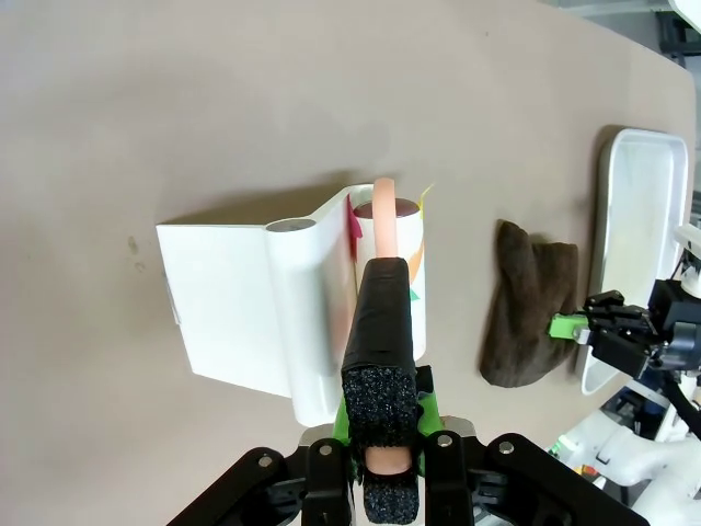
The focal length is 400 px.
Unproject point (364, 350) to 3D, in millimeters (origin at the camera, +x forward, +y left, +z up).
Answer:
(109, -4, -23)

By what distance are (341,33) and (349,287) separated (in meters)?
0.165

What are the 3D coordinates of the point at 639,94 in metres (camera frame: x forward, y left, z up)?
(0.397, -0.389, 0.235)

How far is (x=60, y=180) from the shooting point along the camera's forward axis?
0.182m

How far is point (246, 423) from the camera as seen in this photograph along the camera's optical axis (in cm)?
28.2

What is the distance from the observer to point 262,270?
192 mm

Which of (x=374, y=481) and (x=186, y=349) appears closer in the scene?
(x=374, y=481)

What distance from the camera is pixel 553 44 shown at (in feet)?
1.009

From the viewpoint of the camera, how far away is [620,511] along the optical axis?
2.46 inches

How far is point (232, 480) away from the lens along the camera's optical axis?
86mm

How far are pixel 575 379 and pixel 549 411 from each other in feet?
0.203

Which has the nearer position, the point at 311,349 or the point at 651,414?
the point at 311,349

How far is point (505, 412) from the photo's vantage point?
1.416 ft

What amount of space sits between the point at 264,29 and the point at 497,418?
1.486 ft

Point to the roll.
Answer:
[408, 253]

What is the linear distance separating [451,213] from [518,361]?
18.6 centimetres

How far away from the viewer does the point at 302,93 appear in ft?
0.758

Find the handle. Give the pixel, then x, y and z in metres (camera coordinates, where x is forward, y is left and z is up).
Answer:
(385, 203), at (0.192, -0.017, 0.032)

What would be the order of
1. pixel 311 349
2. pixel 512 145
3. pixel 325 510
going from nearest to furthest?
pixel 325 510 → pixel 311 349 → pixel 512 145
